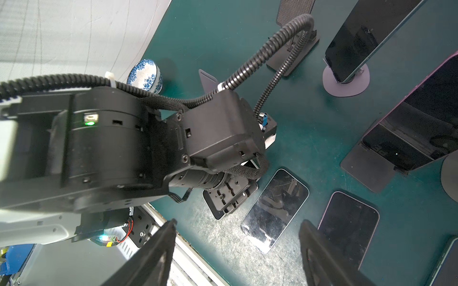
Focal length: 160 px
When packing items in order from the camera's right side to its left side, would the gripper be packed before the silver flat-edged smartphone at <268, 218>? no
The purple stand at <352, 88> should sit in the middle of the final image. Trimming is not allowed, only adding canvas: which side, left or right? right
